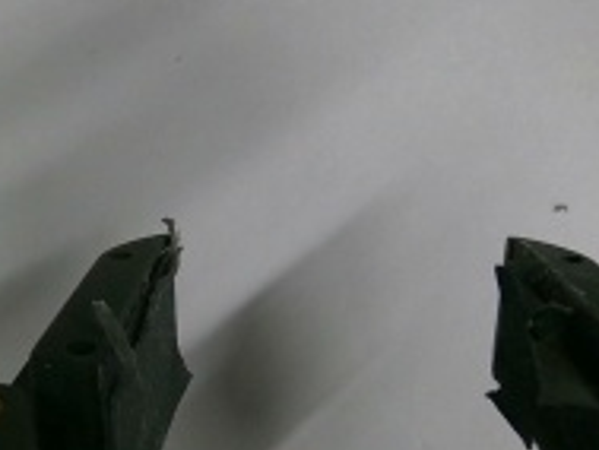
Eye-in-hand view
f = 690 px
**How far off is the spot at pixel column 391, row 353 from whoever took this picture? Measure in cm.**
14.4 centimetres

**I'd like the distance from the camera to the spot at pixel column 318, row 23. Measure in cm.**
15.9 centimetres

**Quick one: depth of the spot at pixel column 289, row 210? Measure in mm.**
146 millimetres

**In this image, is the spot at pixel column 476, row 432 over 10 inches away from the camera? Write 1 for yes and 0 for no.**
0

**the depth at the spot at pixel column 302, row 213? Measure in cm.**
14.7 centimetres

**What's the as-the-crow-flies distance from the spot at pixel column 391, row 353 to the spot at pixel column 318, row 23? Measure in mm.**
76 millimetres

